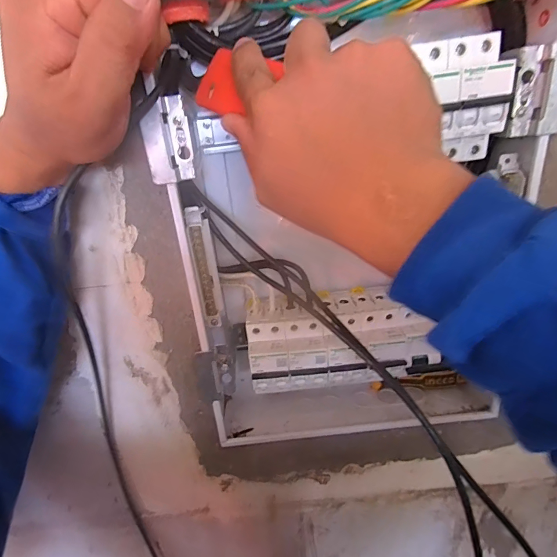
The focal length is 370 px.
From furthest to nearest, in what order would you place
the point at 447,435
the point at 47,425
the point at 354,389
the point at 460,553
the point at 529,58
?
1. the point at 460,553
2. the point at 354,389
3. the point at 447,435
4. the point at 47,425
5. the point at 529,58

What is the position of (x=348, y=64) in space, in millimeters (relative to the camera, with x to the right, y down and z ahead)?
(33, -104, 182)

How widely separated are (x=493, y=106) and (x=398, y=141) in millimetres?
143

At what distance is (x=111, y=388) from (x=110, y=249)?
0.14 m

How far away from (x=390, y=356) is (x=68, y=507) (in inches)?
16.05

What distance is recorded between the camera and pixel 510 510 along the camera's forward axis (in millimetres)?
451

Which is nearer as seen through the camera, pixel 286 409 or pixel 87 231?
pixel 87 231

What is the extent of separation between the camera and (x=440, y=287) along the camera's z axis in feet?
0.55

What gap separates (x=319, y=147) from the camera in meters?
0.18

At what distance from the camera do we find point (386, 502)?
438mm

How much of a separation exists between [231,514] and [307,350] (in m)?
0.25

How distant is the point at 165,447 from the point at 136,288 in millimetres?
187

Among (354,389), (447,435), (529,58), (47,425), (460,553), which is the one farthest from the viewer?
(460,553)

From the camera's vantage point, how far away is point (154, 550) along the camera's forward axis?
446 mm

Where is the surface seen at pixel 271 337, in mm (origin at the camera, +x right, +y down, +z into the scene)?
(-8, 56, 350)

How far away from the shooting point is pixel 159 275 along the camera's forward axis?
1.001 feet

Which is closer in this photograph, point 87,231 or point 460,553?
point 87,231

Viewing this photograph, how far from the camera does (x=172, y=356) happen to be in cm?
34.0

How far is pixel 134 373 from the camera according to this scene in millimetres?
343

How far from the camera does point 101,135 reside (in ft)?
0.62

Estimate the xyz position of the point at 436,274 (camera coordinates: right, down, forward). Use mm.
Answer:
(68, -2, 168)

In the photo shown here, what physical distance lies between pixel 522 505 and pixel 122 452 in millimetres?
459
